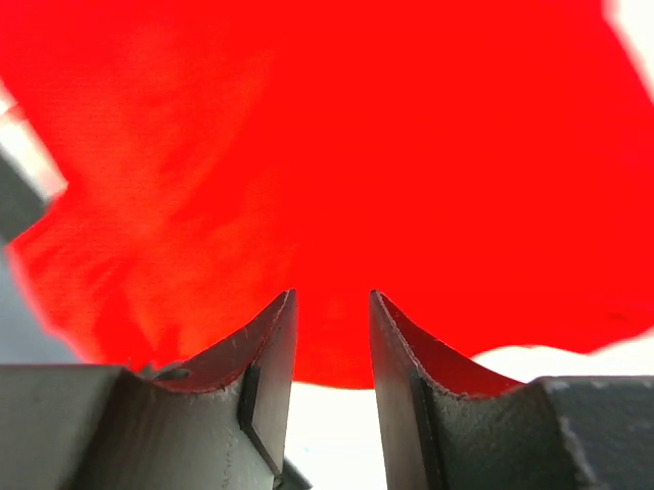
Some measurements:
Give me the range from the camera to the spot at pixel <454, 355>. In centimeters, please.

8.6

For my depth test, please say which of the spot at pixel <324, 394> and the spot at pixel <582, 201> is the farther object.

spot at pixel <324, 394>

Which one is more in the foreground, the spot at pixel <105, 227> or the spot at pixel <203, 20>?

spot at pixel <203, 20>

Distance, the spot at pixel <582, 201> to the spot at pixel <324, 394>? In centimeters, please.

23.5

